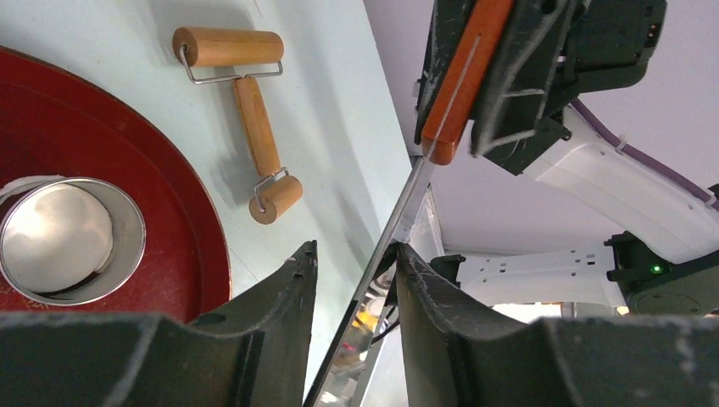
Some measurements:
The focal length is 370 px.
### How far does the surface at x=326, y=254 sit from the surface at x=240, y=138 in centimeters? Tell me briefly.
Just about 19.8 cm.

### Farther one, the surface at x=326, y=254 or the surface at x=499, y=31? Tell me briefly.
It would be the surface at x=326, y=254.

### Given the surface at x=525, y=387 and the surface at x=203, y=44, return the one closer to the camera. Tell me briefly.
The closer one is the surface at x=525, y=387.

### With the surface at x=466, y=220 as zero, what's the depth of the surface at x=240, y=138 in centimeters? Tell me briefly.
About -52.9 cm.

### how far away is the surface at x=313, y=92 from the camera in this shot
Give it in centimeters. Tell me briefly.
Its depth is about 45.2 cm.

